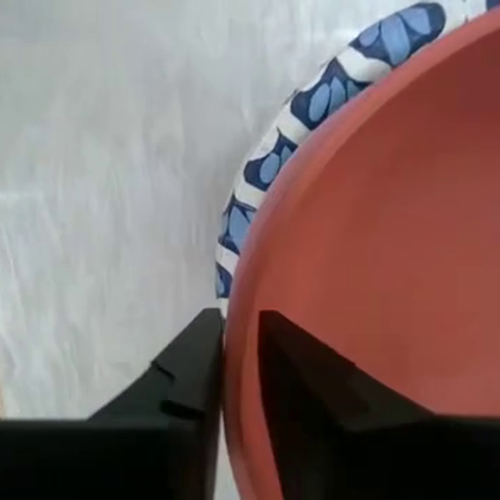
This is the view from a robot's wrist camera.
Seen from the gripper's frame, the fingertips reach the red bowl seen at (440,236) by moving 5.7 centimeters right, 1.6 centimeters up and 2.0 centimeters forward.
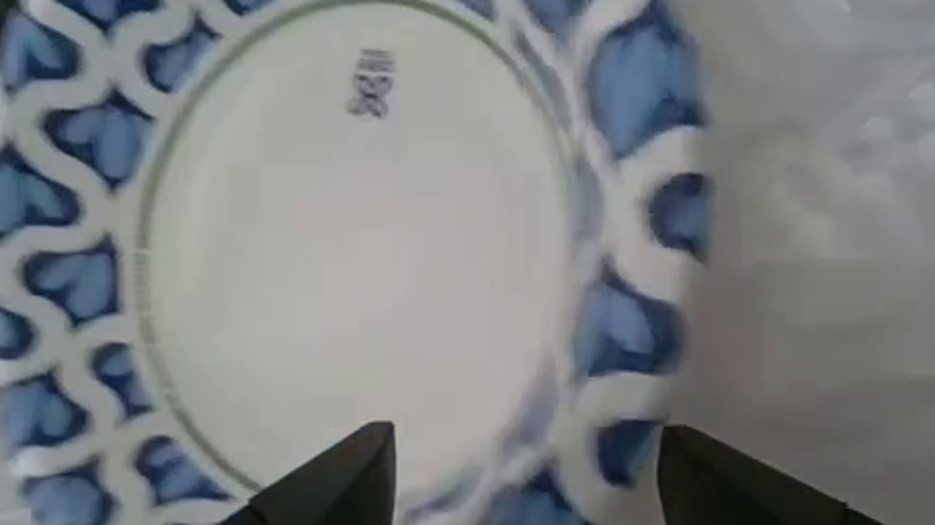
Seen from the gripper's frame, the fingertips reach the blue-rimmed bowl seen at (339,255) by moving 4.2 centimeters left, 1.8 centimeters up and 6.3 centimeters forward.
